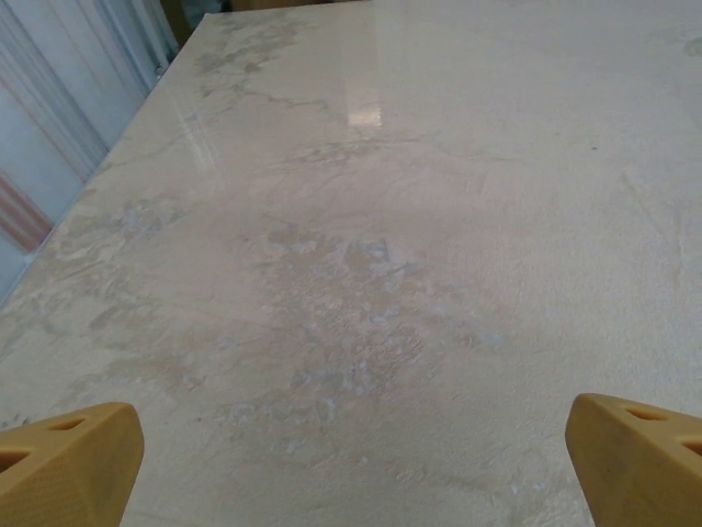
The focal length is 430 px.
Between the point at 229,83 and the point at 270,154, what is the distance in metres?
0.119

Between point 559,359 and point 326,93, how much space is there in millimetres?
267

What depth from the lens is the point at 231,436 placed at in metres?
0.188

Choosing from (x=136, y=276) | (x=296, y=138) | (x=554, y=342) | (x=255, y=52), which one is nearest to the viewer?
(x=554, y=342)

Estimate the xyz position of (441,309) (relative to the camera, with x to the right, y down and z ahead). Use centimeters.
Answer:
(4.8, 2.4, 21.5)

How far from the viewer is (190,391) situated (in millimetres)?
204

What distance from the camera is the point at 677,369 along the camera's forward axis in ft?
0.599

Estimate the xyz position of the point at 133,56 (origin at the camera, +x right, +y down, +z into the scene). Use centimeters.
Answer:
(-22.6, -21.6, 44.8)

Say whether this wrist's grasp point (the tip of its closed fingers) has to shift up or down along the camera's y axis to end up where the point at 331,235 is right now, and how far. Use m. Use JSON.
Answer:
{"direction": "up", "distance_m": 0.049}

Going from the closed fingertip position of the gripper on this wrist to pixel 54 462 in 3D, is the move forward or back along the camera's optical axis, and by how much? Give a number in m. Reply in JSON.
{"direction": "back", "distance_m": 0.025}

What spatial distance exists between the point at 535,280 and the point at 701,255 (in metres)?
0.085

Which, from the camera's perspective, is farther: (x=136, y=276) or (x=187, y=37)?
(x=187, y=37)

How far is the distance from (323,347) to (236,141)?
7.53 inches

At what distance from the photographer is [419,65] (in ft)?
1.186

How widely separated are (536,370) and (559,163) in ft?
0.476

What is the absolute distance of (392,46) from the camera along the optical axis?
0.388m

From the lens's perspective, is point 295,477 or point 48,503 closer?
point 48,503

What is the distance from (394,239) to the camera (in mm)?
247

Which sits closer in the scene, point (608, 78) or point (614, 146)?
point (614, 146)

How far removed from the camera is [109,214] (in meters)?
0.291

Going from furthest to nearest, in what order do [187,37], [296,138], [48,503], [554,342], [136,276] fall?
[187,37] > [296,138] > [136,276] > [554,342] > [48,503]

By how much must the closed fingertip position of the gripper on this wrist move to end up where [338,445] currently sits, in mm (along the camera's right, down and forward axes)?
(-4, 44, 87)

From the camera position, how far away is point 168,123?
13.91 inches

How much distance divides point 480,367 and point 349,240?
101 millimetres

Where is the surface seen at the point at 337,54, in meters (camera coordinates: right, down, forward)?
(-0.009, -0.189, 0.391)

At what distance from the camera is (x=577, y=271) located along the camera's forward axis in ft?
0.717

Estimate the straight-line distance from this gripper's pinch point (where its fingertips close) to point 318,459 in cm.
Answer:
9.8
